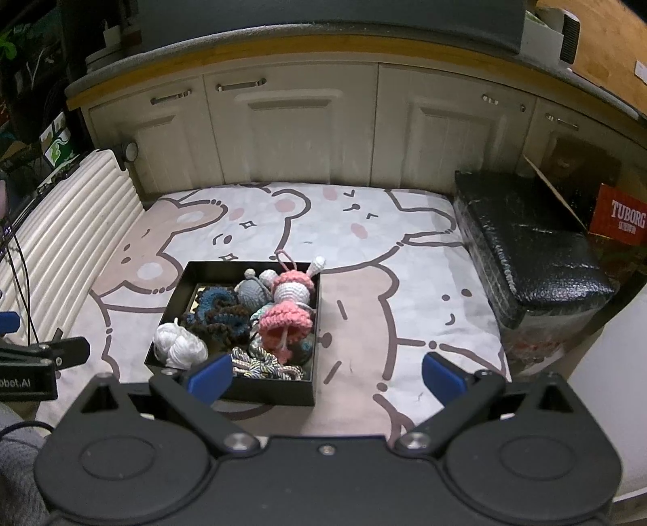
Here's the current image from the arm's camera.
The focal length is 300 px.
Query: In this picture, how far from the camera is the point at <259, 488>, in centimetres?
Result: Maybe 4.2 cm.
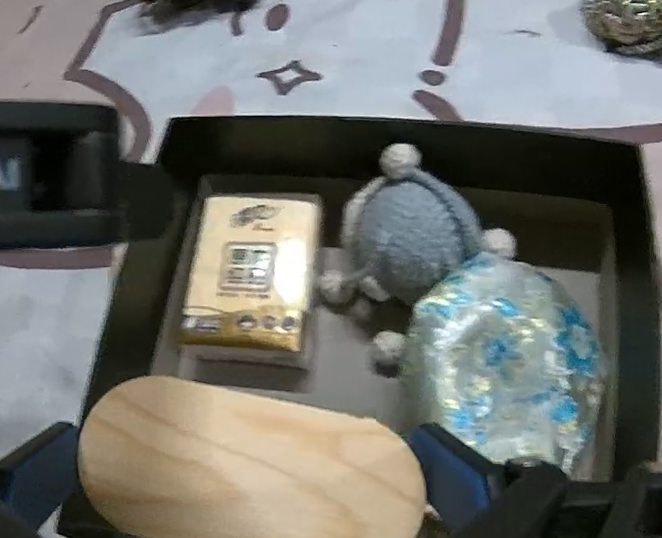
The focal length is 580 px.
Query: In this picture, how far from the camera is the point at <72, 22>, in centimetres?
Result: Maybe 38.1 cm.
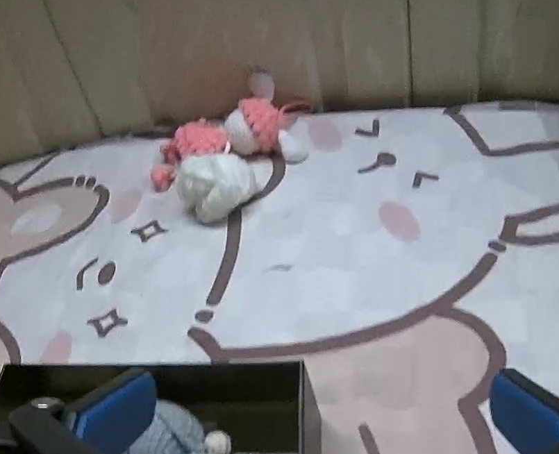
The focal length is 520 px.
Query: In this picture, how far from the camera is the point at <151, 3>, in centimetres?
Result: Maybe 44.8 cm.
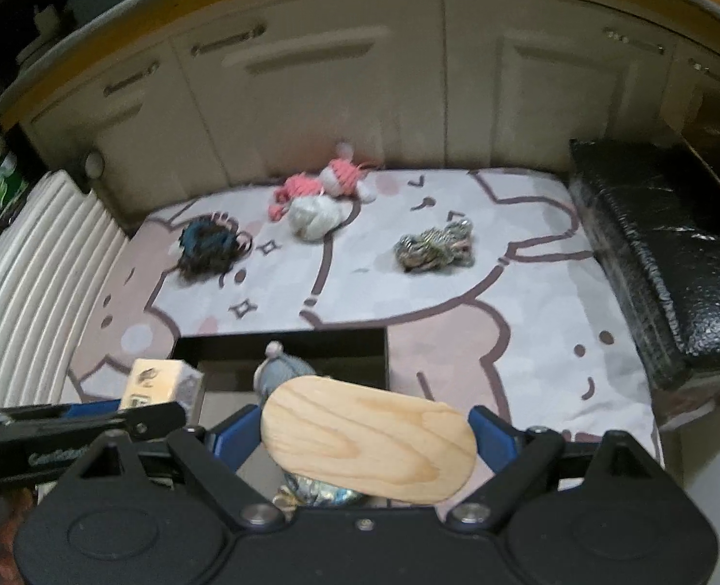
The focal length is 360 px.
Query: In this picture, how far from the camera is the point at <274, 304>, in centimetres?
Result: Maybe 40.0 cm.
